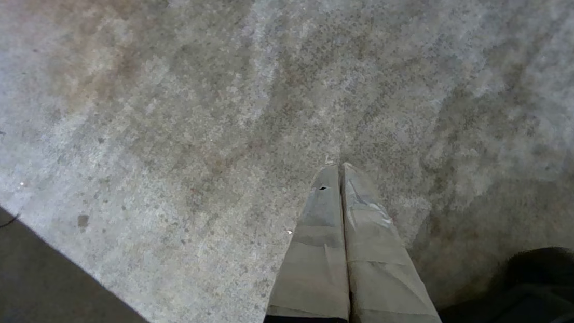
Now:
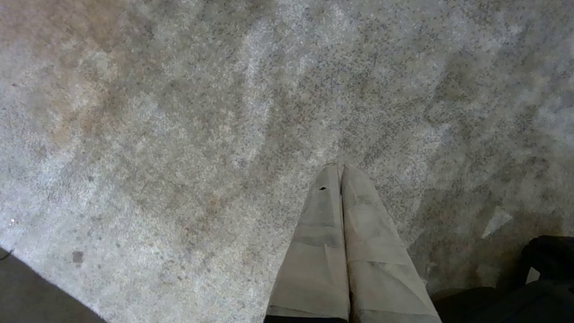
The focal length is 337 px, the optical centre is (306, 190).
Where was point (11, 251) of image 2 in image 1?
[17, 215]
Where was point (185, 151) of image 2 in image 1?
[193, 112]
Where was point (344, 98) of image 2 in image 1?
[343, 60]
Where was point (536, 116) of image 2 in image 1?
[524, 75]
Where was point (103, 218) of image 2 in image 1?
[111, 180]
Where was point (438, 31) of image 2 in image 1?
out of view
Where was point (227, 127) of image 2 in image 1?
[234, 88]
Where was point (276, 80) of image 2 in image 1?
[280, 44]
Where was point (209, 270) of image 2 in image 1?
[212, 233]
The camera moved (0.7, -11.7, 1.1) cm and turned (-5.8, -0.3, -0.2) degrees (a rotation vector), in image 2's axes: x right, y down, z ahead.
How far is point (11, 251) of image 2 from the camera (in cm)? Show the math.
In image 1: (17, 215)
Lens distortion: small
With the camera's turn undone = (17, 215) rotated by (5.8, 0.3, 0.2) degrees = (21, 180)
Disparity in y = 180 − 251 = -71 px
Pixels from centre = 180 − 190 = -10 px
Depth = (focal length × move down − pixels from centre × move ahead) / disparity = (337 × (-11.7) − (-10) × 1.1) / (-71) = (-3942.9 − (-11)) / (-71) = -3931.9 / (-71) = 55.4 cm
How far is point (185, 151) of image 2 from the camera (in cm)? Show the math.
In image 1: (193, 112)
Lens distortion: small
With the camera's turn undone = (193, 112) rotated by (5.8, 0.3, 0.2) degrees = (192, 75)
Disparity in y = 75 − 151 = -76 px
Pixels from centre = 75 − 190 = -115 px
Depth = (focal length × move down − pixels from centre × move ahead) / disparity = (337 × (-11.7) − (-115) × 1.1) / (-76) = (-3942.9 − (-126.5)) / (-76) = -3816.4 / (-76) = 50.2 cm
